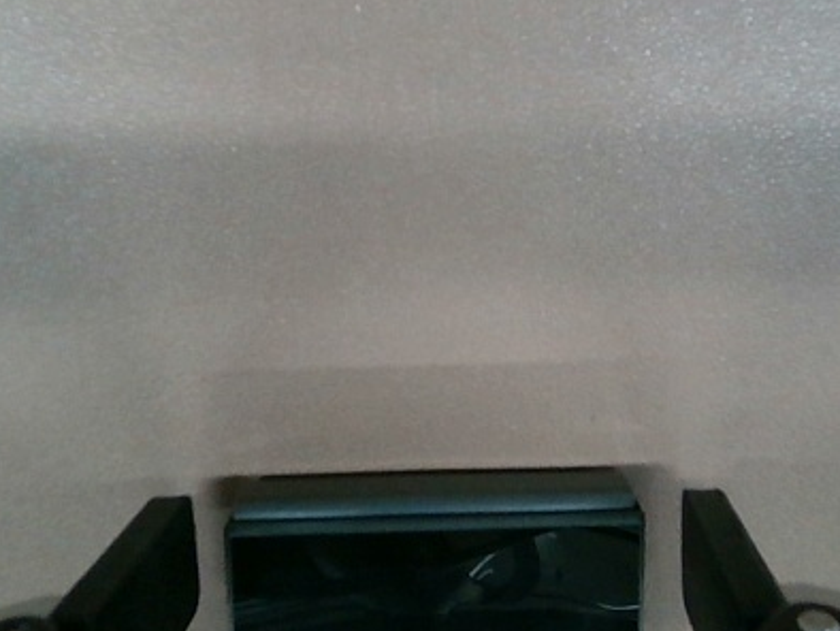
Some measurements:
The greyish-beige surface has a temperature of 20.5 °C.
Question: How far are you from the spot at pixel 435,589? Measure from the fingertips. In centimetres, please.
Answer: About 2.5 cm.

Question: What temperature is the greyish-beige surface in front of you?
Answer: The greyish-beige surface is at 20.5 °C.

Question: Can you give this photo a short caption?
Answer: Glossy dark panel below a plain greyish-beige surface

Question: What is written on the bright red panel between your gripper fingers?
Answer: The panel between my gripper fingers is black and glossy, not bright red, and I can't see any writing on it.

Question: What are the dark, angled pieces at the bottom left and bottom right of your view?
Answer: Gripper fingers

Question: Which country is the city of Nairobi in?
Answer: Kenya

